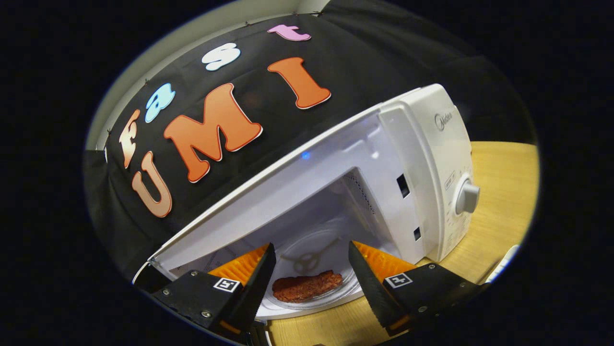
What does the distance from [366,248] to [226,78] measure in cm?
74.1

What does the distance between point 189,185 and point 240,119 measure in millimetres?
359

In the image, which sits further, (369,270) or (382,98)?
(382,98)

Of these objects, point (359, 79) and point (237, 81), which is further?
point (359, 79)

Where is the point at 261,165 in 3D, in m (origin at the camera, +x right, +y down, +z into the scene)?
(-0.165, -0.045, 0.521)

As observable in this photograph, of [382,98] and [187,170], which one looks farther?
[382,98]

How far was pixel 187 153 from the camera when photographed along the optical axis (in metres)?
0.46

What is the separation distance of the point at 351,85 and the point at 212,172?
2.348 feet

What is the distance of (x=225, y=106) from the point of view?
46.4 centimetres

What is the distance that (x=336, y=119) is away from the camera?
55.9 cm

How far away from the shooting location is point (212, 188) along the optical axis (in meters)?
0.50

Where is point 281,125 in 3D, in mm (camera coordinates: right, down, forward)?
(-94, -211, 520)

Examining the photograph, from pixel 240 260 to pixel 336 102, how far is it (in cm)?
64.3

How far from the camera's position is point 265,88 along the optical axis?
1.604 ft

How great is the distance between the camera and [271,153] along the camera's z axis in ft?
1.72

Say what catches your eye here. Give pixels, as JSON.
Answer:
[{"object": "turntable", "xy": [331, 250]}, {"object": "food", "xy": [307, 285]}]

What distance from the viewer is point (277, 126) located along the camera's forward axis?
51.7 cm

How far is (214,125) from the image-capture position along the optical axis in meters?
0.47
